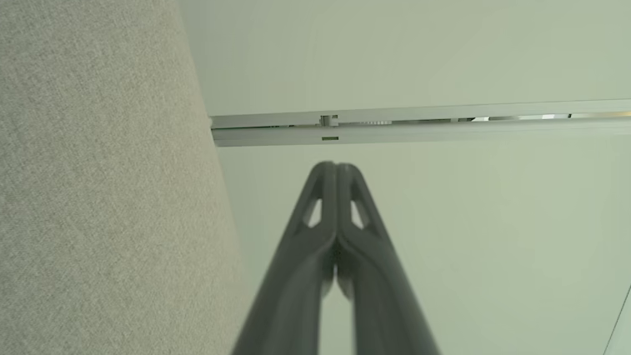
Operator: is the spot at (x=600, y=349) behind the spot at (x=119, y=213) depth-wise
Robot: yep
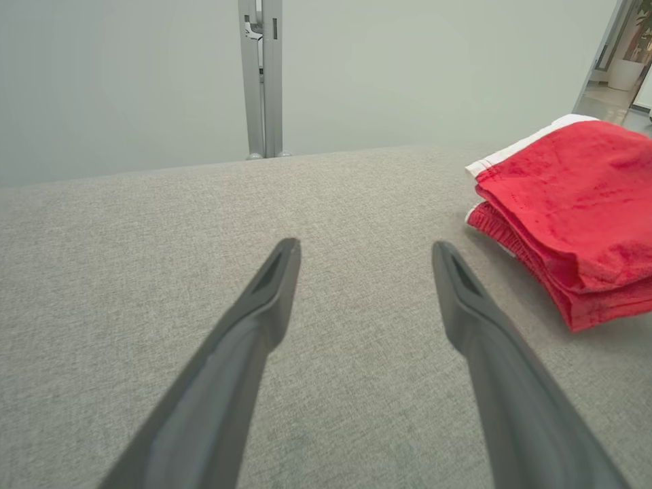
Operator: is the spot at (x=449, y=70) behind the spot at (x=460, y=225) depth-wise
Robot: yep
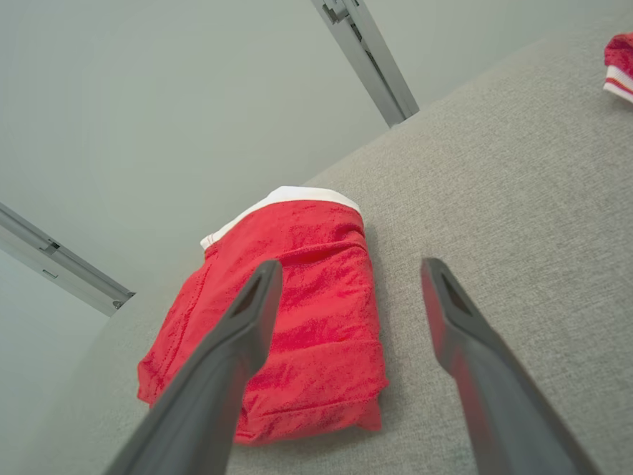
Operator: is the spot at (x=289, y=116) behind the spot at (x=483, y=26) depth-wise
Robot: yep
